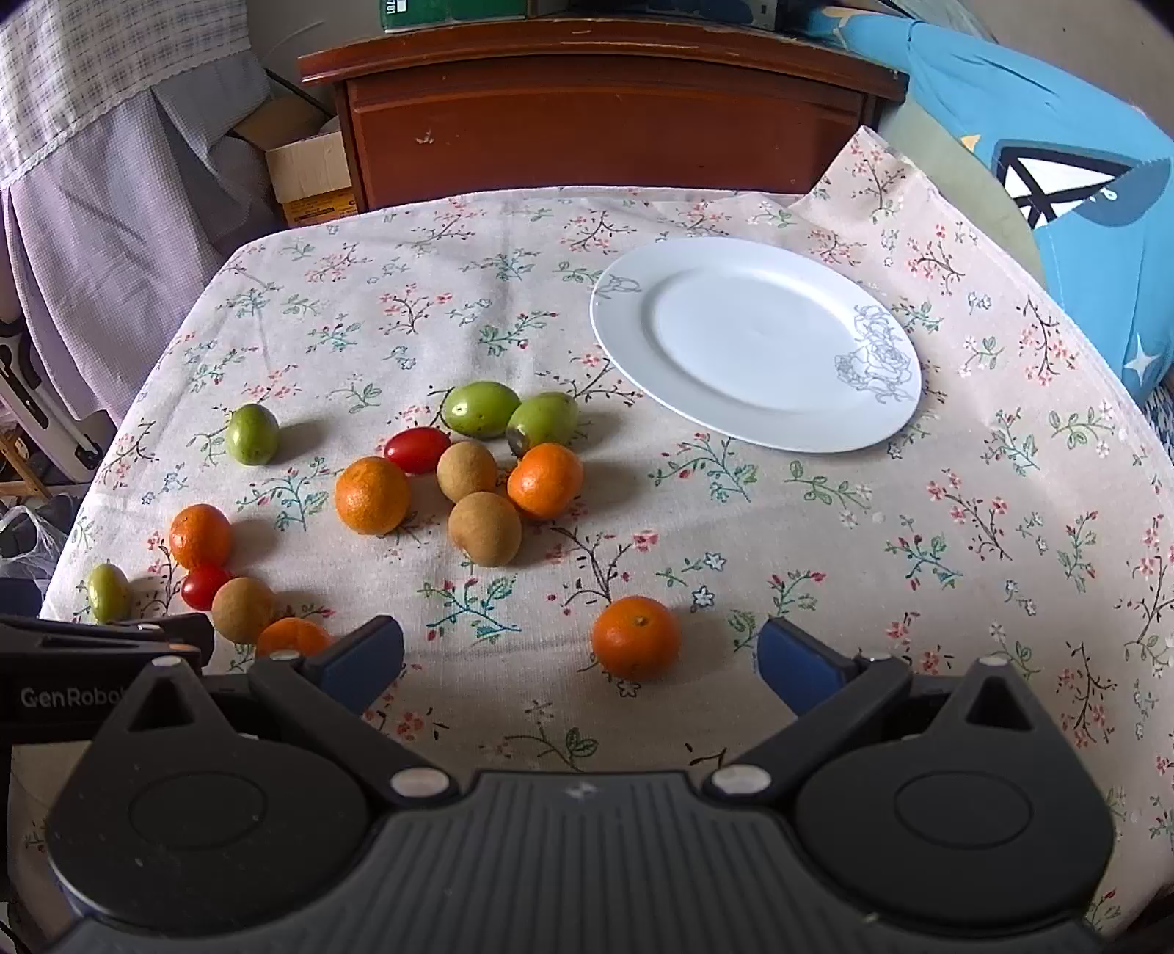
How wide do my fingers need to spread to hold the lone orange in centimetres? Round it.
about 3 cm
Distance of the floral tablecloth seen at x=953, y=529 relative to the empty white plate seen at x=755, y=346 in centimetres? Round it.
about 15 cm
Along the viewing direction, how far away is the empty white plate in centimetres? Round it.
about 30 cm
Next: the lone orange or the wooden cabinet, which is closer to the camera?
the lone orange
